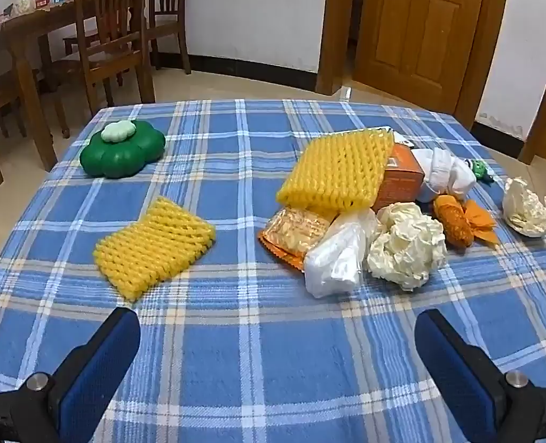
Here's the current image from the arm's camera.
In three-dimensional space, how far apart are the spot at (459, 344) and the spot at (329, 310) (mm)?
135mm
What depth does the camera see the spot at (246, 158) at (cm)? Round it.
33cm
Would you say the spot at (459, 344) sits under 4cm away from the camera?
no
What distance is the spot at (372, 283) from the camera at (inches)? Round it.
9in
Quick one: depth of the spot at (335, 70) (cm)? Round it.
189cm
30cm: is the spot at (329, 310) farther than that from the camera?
no
